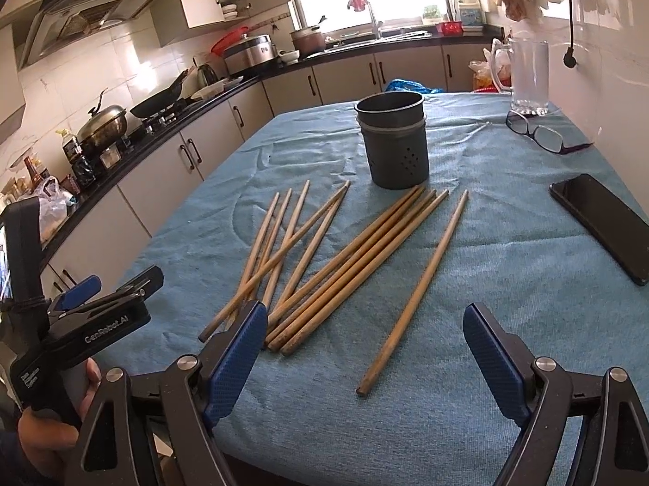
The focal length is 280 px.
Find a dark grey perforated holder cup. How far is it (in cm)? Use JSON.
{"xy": [396, 141], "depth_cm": 29.5}
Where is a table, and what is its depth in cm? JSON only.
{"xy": [532, 287], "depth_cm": 19.9}
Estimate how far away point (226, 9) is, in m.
1.44
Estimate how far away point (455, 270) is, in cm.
23.1
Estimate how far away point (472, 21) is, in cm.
136.4
